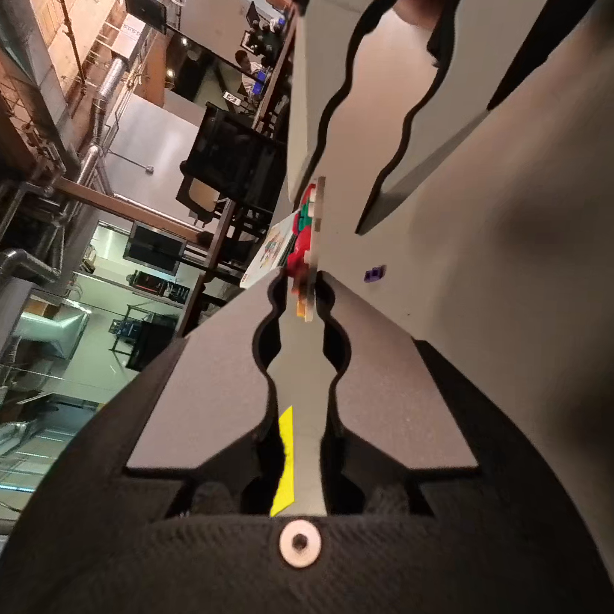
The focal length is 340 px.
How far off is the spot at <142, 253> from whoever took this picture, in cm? 203.7 cm
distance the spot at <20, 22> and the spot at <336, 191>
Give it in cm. 393.1 cm
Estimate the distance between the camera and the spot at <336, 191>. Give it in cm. 38.7 cm
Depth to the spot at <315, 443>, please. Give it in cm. 23.9 cm
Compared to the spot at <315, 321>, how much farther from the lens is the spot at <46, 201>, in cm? 438.3 cm
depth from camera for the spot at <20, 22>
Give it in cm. 274.7 cm
